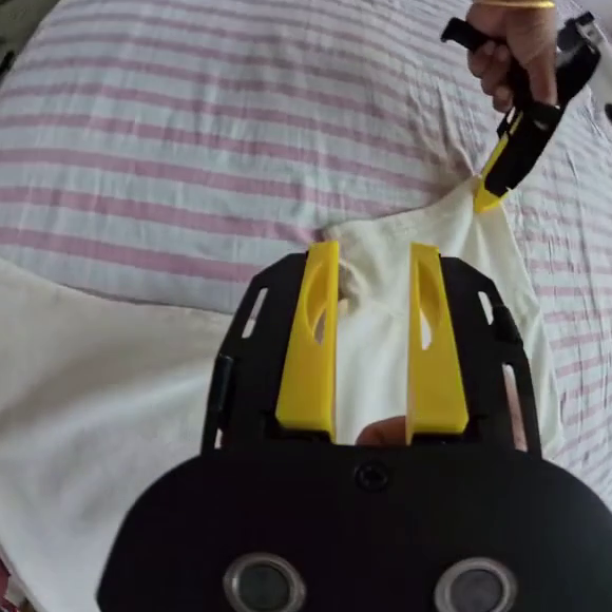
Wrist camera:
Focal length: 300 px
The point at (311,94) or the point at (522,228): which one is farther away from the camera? the point at (522,228)
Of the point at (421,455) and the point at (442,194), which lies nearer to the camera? the point at (421,455)
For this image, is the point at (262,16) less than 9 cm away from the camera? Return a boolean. false
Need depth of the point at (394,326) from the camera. about 22.4 cm
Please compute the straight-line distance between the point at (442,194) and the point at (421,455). about 26.3 cm
